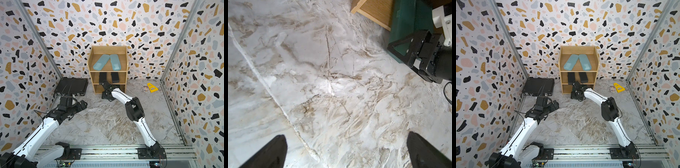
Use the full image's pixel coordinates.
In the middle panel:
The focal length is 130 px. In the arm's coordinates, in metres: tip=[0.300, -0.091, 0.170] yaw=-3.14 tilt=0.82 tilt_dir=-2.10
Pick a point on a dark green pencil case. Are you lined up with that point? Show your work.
Dark green pencil case: pixel (405, 16)
Going straight down, the gripper lands at: (305, 115)
Gap right in the picture ≈ 0.219 m
Gap up in the picture ≈ 0.219 m
Picture right, in the arm's axes = (cos(yaw), sin(yaw)) = (cos(-3.14), sin(-3.14)) = (-1.000, -0.002)
Picture up, in the arm's axes = (-sin(yaw), cos(yaw)) = (0.002, -1.000)
Move = gap right * picture right + gap up * picture up = 0.219 * (-1.000, -0.002) + 0.219 * (0.002, -1.000) = (-0.219, -0.219) m
Target = tip + move = (0.300, -0.091) + (-0.219, -0.219) = (0.081, -0.310) m
Distance to move = sqrt((-0.219)^2 + (-0.219)^2) = 0.310 m
Lined up (within 0.02 m)? 0.310 >= 0.02, so no
